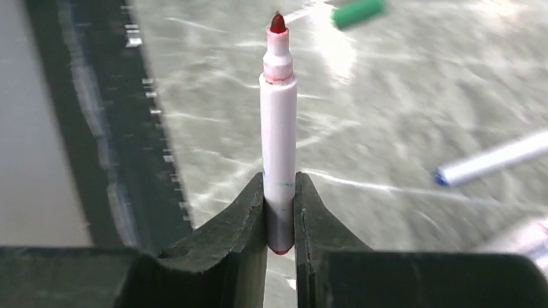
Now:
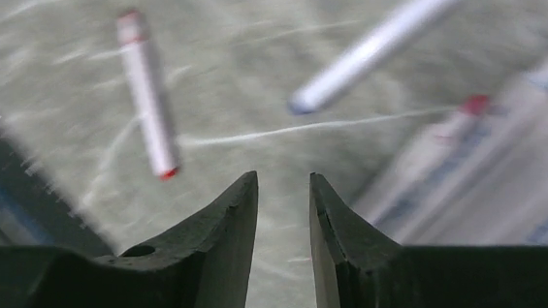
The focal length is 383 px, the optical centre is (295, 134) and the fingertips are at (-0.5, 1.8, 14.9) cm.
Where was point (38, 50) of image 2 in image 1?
[233, 75]
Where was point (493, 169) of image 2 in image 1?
out of view
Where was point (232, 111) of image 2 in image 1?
[378, 165]
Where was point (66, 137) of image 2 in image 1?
[219, 141]
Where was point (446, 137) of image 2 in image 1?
[545, 228]
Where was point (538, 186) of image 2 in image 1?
out of view
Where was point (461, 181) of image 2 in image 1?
out of view
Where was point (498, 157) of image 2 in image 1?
out of view
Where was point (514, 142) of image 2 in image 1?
out of view
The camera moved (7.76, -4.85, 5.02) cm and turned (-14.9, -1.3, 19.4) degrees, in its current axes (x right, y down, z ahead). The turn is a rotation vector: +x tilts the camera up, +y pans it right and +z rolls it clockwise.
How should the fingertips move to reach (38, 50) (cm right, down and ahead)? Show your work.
In image 1: (233, 75)
Lens distortion: small
Corrected for the turn = (233, 75) rotated by (14.9, 1.3, -19.4) degrees = (203, -6)
Shift in x = 203 − 38 = 165 px
Pixels from centre = 203 − 295 = -92 px
Depth = (focal length × move right − pixels from centre × move ahead) / shift = (383 × 7.76 − (-92) × 5.02) / 165 = (2972.08 − (-461.84)) / 165 = 3433.92 / 165 = 20.8 cm
Right of the camera ≈ -14.2 cm
Down from the camera ≈ -4.6 cm
Offset = (right, down, depth) − fingertips = (-14.2, -4.6, 20.8) − (-0.5, 1.8, 14.9) = (-13.7, -6.4, 5.9) cm
Would the fingertips close on that exact spot? no
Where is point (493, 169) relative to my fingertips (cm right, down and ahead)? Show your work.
In image 1: out of view, so can't triangulate
Depth by eye ≈ 13.6 cm
Right of the camera = (x − centre x) × depth / focal length = (493 − 295) × 13.6 / 383 = 7.0 cm
Down from the camera = (y − centre y) × depth / focal length = (169 − 134) × 13.6 / 383 = 1.2 cm
Offset = (right, down, depth) − fingertips = (7.0, 1.2, 13.6) − (-0.5, 1.8, 14.9) = (7.5, -0.6, -1.3) cm
Would the fingertips close on that exact spot? no
